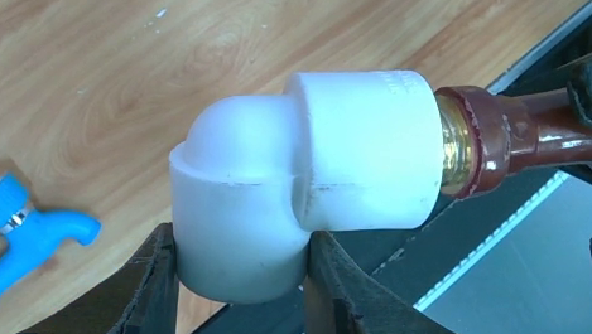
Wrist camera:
**Need the camera-distance difference: the surface at (20, 5) minus the surface at (239, 259). In centimetres, please. Return JSON.**
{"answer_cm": 22.2}

**is the surface at (350, 11) further away than 20 centimetres from cam
Return JSON.**
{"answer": true}

**How far is the surface at (115, 145) from the surface at (58, 259) (centimetres)? Return JSON.**
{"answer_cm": 9.1}

